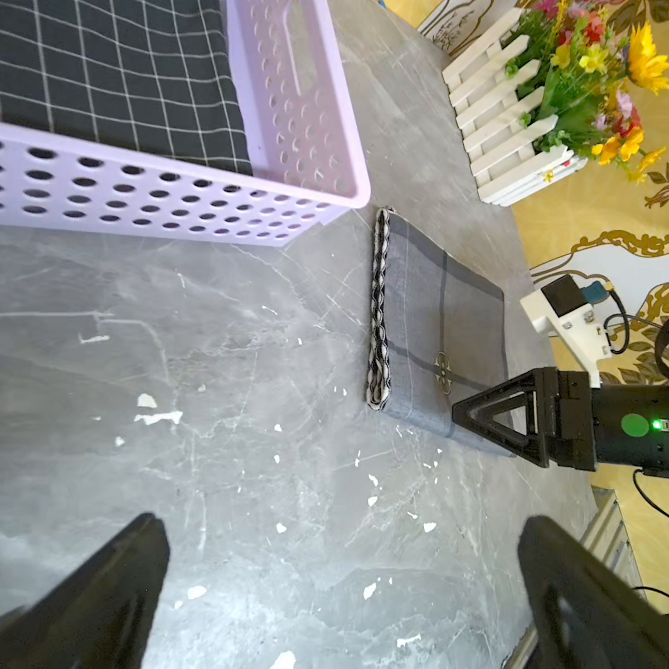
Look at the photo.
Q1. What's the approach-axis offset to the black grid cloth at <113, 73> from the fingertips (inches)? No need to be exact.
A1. Something like 6 inches.

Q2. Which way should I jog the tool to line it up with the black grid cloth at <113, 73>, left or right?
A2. My answer: left.

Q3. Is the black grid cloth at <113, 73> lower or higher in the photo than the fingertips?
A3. The black grid cloth at <113, 73> is higher in the photo.

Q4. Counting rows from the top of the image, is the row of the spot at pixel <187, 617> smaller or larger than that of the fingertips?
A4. The row number is larger for the spot at pixel <187, 617>.

